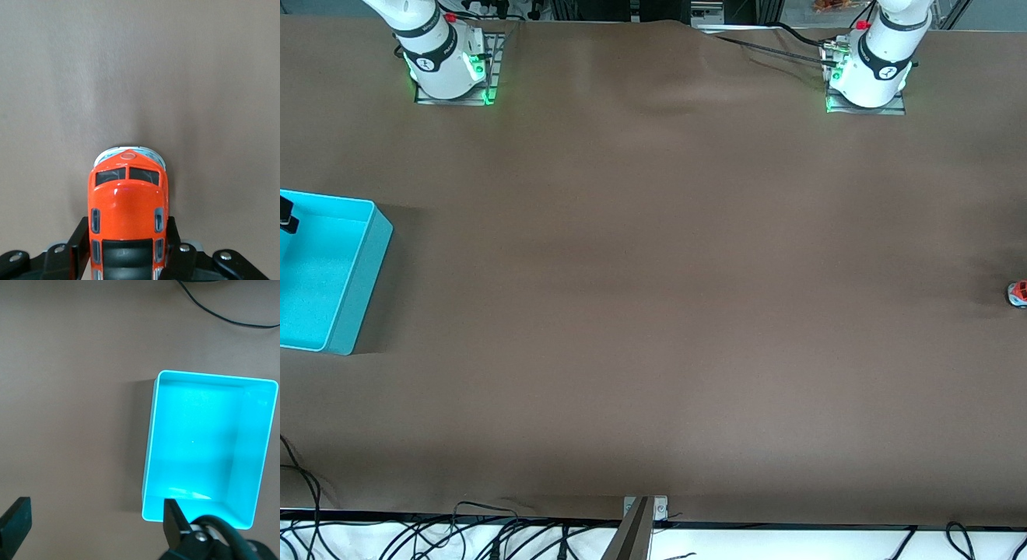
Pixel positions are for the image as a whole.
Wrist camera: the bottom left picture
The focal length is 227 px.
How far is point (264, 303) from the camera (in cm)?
51.2
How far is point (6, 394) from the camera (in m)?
0.547
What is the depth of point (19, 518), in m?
0.131
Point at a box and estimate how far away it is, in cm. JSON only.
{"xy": [206, 449], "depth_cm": 56.0}
